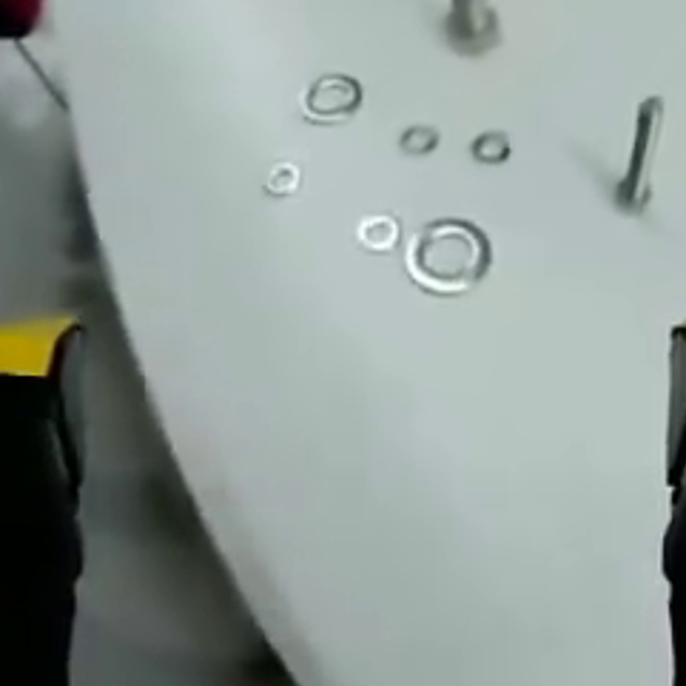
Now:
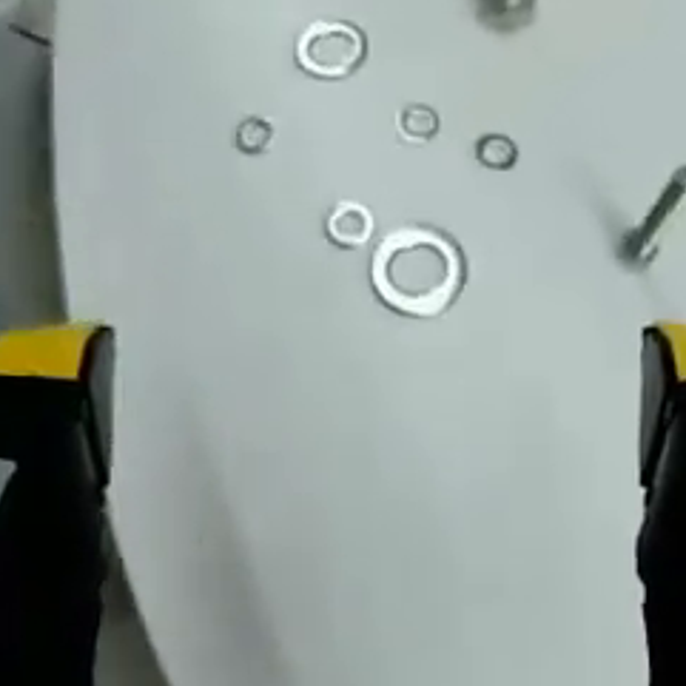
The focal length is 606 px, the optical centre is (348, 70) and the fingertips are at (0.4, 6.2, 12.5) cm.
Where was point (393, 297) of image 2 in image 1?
[429, 282]
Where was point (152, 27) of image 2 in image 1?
[166, 114]
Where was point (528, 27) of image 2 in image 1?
[496, 45]
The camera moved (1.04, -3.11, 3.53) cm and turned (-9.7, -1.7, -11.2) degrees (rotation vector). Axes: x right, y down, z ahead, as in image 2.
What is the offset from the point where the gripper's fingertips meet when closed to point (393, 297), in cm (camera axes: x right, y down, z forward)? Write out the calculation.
Same point in image 1: (429, 282)
Lens distortion: small
Without the rotation = (429, 282) rotated by (9.7, 1.7, 11.2) degrees = (412, 186)
Disparity in y = 186 - 297 = -111 px
Pixels from centre = 186 - 70 = 116 px
Depth = (focal length * move down - pixels from centre * move ahead) / disparity = (606 * (-3.11) - 116 * 3.53) / (-111) = (-1884.66 - 409.48) / (-111) = -2294.14 / (-111) = 20.7 cm
Right of the camera ≈ 1.6 cm
Down from the camera ≈ 8.1 cm
From the fingertips = (right, down, depth) - fingertips = (1.6, 8.1, 20.7) - (0.4, 6.2, 12.5) = (1.2, 1.9, 8.2) cm
Would the fingertips close on that exact spot? no
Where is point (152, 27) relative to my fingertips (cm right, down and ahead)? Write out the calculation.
Same point in image 1: (166, 114)
Lens distortion: small
Without the rotation = (166, 114) rotated by (9.7, 1.7, 11.2) degrees = (189, -23)
Disparity in y = -23 - 27 = -50 px
Pixels from centre = -23 - 70 = -93 px
Depth = (focal length * move down - pixels from centre * move ahead) / disparity = (606 * (-3.11) - (-93) * 3.53) / (-50) = (-1884.66 - (-328.29)) / (-50) = -1556.37 / (-50) = 31.1 cm
Right of the camera ≈ -10.4 cm
Down from the camera ≈ -2.3 cm
From the fingertips = (right, down, depth) - fingertips = (-10.4, -2.3, 31.1) - (0.4, 6.2, 12.5) = (-10.8, -8.5, 18.6) cm
Would the fingertips close on that exact spot? no
